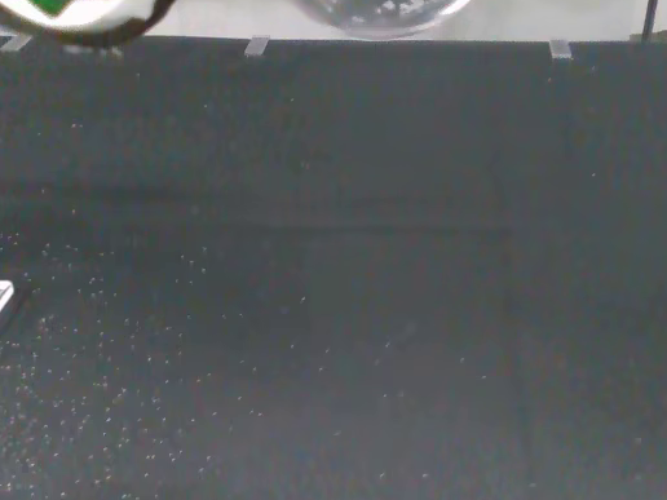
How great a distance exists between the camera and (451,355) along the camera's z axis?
430 mm

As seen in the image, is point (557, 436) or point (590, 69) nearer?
point (557, 436)

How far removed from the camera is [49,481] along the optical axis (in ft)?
1.24

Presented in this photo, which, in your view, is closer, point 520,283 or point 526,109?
point 520,283

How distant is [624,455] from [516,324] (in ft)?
0.33

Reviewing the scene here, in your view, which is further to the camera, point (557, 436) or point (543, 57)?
point (543, 57)

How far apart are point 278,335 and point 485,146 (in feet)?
0.84

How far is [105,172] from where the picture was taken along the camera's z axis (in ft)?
1.98

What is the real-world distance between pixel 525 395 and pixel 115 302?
246 millimetres

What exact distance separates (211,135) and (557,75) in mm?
313

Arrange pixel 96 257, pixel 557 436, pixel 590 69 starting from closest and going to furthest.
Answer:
pixel 557 436
pixel 96 257
pixel 590 69

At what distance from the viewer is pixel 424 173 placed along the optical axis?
584mm

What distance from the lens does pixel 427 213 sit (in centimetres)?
54.1

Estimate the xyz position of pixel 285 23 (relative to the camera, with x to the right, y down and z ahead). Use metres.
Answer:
(-0.051, -0.239, 0.838)

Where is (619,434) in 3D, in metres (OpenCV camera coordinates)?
(0.139, 0.090, 0.383)

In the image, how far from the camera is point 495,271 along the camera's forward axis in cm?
48.7

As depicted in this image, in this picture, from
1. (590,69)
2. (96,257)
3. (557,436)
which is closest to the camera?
(557,436)

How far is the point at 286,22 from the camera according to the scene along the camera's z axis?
83.7 cm

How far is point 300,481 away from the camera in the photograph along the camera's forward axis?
37.0 cm

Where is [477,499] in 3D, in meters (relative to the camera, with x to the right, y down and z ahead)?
(0.065, 0.113, 0.357)

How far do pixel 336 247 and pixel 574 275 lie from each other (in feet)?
0.49

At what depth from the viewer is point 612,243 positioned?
1.655ft

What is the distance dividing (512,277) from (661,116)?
0.25 metres
